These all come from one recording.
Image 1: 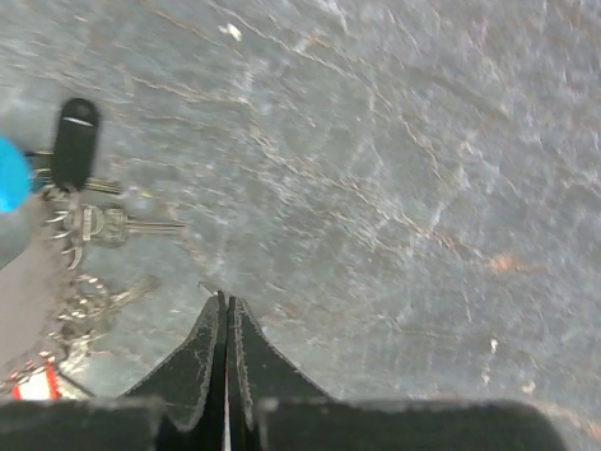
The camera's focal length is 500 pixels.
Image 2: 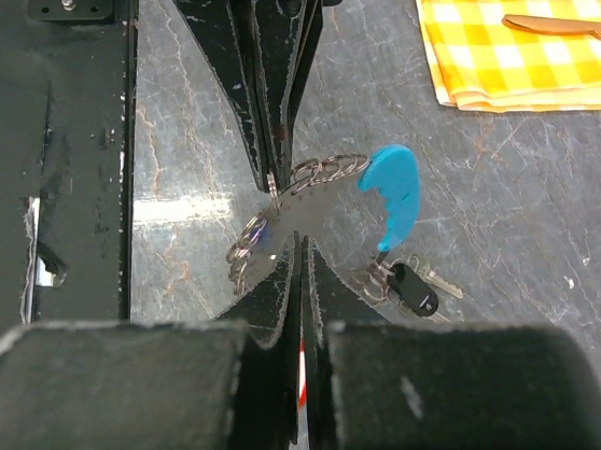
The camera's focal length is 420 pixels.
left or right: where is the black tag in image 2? right
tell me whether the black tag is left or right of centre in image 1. left
